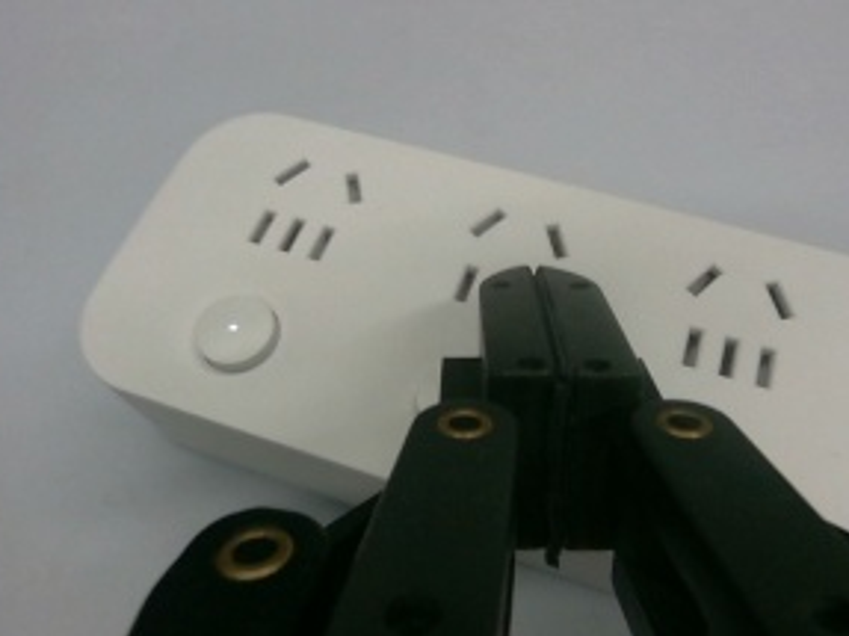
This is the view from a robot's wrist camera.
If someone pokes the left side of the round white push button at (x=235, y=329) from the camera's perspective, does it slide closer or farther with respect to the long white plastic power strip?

closer

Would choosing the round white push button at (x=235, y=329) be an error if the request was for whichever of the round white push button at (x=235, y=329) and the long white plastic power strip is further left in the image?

no

